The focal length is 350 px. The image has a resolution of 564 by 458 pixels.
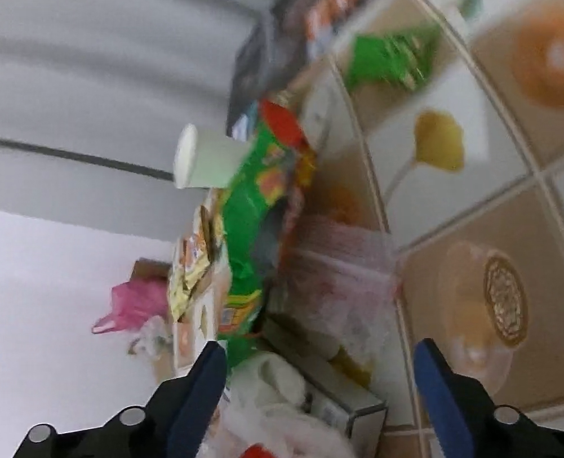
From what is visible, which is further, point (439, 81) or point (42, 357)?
point (42, 357)

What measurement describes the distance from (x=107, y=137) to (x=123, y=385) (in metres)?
1.05

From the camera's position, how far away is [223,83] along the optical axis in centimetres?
102.4

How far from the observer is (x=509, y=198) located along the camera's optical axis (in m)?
0.12

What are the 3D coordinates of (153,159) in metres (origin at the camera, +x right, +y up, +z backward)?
(-0.505, 0.277, -1.273)

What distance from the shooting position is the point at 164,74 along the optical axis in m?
0.97

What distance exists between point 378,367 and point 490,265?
8.2cm

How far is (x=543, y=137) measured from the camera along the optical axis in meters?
0.11

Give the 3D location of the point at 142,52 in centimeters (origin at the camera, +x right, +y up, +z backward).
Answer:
(-43.1, 53.5, -89.1)

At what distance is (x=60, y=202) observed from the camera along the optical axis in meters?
1.07

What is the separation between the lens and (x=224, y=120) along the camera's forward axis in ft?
3.77

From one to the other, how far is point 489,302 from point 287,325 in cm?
16.3

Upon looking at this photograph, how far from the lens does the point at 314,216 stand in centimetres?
25.5

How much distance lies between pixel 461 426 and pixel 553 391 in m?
0.06

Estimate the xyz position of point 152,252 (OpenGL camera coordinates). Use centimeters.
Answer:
(-52.3, -8.4, -132.1)

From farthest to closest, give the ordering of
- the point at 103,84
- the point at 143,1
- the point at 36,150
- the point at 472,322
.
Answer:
the point at 36,150
the point at 103,84
the point at 143,1
the point at 472,322

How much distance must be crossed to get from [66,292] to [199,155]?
1.39m

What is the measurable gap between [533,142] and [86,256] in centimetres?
147.7

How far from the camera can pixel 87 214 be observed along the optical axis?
1.11m

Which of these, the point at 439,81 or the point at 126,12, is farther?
the point at 126,12

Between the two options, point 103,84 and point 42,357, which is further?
point 42,357

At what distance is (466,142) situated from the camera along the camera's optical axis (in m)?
0.15

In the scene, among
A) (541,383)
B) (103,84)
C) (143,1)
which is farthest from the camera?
(103,84)
